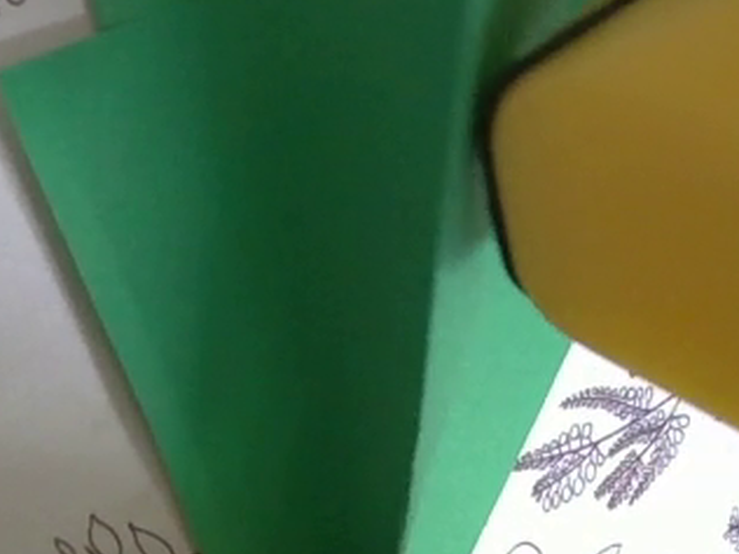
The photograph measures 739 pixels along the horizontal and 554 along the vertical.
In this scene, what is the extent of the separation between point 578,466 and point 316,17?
0.066 m

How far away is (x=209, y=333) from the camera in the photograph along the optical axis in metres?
0.084

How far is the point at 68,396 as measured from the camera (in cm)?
7.7

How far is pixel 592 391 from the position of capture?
117 millimetres

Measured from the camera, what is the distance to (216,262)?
3.28 inches

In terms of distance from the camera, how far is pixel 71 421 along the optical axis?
7.7 centimetres

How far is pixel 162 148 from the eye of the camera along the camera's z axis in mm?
79

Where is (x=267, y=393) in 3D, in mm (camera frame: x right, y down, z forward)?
(-10, 11, 88)

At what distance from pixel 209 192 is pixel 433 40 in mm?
30

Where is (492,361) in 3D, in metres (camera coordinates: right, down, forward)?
(0.014, 0.009, 0.102)

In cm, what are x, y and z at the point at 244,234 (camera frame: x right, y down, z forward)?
(-1.2, -0.4, 8.5)

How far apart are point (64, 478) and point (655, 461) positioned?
0.273ft

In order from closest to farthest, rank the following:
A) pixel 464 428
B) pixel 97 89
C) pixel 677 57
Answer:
1. pixel 677 57
2. pixel 97 89
3. pixel 464 428

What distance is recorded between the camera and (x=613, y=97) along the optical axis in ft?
0.152

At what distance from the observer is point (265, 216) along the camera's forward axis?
8.6 centimetres

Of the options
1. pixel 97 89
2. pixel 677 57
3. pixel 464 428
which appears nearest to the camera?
pixel 677 57

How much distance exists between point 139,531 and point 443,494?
3.5 cm

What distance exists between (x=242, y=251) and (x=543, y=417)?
4.7cm

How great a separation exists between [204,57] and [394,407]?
1.57 inches

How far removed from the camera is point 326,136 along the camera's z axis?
0.089m

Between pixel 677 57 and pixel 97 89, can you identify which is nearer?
pixel 677 57

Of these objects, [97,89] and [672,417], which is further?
[672,417]

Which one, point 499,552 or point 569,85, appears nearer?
point 569,85
